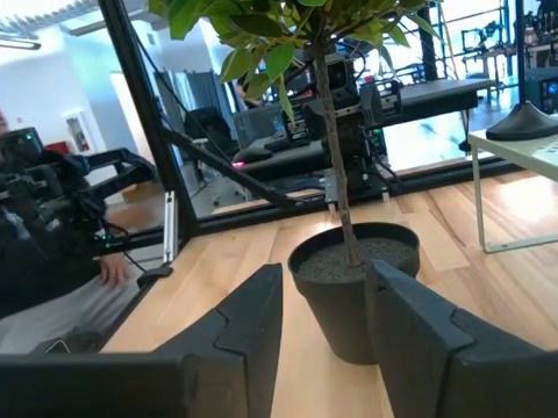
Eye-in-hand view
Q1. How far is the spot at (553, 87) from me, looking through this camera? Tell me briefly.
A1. Somewhere near 119.2 inches.

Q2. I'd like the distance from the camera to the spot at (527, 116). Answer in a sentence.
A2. I'd say 14.1 inches.

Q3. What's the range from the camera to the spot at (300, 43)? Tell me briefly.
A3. Approximately 9.7 inches.

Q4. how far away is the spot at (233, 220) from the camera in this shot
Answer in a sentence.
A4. Its depth is about 31.6 inches.

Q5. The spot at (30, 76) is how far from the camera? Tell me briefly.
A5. Somewhere near 147.9 inches.

